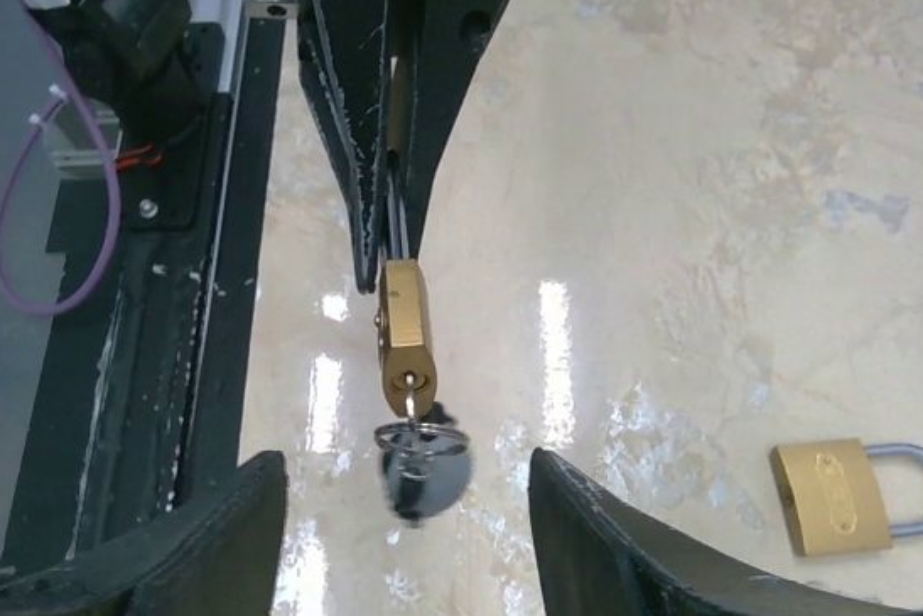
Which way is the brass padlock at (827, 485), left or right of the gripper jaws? right
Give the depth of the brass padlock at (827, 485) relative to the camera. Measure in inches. ~15.5 inches
